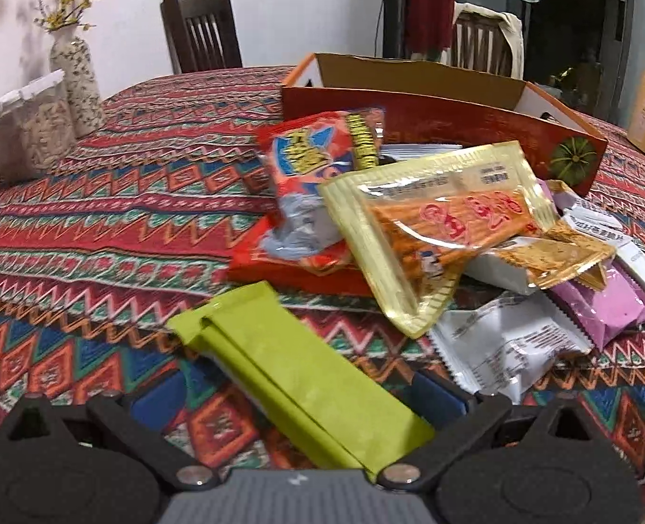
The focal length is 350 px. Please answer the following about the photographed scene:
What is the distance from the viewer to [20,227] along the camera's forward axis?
26.2cm

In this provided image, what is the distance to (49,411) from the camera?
6.5 cm

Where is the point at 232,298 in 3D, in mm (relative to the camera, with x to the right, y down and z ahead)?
(-45, 18, 175)

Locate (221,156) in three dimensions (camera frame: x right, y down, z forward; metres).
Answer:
(-0.101, -0.108, 0.337)

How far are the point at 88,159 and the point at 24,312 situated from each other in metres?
0.261

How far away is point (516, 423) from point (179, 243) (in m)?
0.226

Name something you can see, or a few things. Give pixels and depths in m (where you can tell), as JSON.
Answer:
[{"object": "clear lidded canister", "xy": [35, 121]}, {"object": "open orange cardboard box", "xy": [447, 116], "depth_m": 0.278}, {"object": "lime-green packet", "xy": [295, 372], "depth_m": 0.138}, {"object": "pink packet", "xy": [608, 305]}, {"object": "patterned tablecloth", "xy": [115, 234], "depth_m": 0.237}, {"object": "red crisp bag", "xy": [305, 177], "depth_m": 0.222}]

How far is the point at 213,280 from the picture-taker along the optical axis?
0.676ft

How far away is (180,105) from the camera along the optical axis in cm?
49.6

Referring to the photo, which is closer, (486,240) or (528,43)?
(486,240)

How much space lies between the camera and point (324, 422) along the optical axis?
120mm

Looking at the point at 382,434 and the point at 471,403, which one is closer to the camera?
the point at 471,403

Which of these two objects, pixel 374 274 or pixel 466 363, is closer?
pixel 466 363

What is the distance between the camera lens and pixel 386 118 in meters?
0.289

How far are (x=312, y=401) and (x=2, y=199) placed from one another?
1.549 ft

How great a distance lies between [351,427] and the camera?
0.120 m

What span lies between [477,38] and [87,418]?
73.56 inches

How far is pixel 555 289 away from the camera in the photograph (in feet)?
0.572
